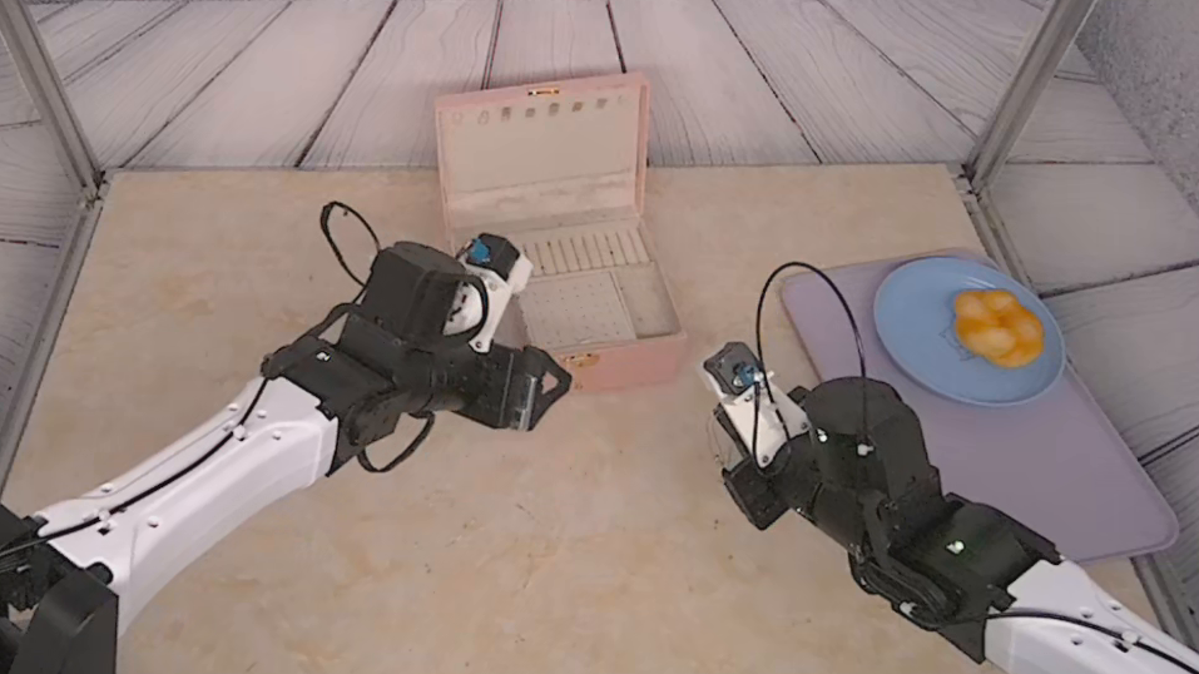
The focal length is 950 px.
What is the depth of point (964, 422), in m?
0.976
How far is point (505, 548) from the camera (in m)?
0.908
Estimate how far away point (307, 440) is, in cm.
56.6
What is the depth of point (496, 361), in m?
0.737
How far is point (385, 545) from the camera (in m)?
0.915
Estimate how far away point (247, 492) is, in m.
0.533
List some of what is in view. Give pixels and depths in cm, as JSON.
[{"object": "yellow pastry", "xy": [995, 326], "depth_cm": 103.2}]
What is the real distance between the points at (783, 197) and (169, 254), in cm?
77.2
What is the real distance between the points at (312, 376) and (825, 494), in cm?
36.4
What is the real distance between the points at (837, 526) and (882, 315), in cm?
46.9
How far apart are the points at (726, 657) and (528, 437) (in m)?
0.279
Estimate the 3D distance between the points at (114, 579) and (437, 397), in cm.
29.8
